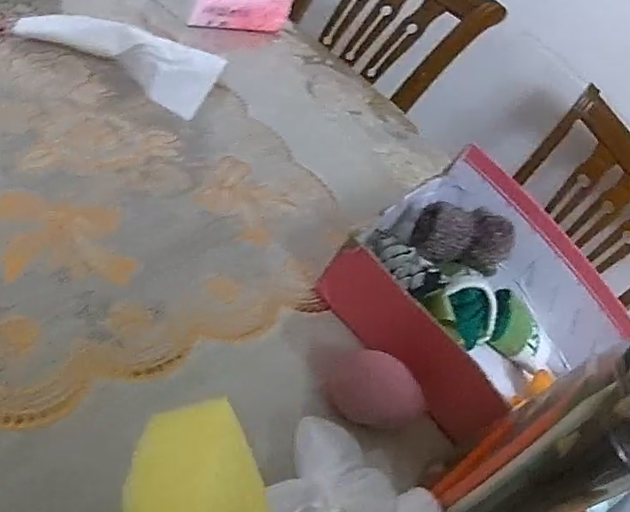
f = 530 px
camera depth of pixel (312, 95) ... 54 cm.
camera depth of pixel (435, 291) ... 34 cm.
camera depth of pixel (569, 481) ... 19 cm.
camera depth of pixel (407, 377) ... 26 cm.
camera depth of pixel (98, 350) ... 22 cm.
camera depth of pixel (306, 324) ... 30 cm.
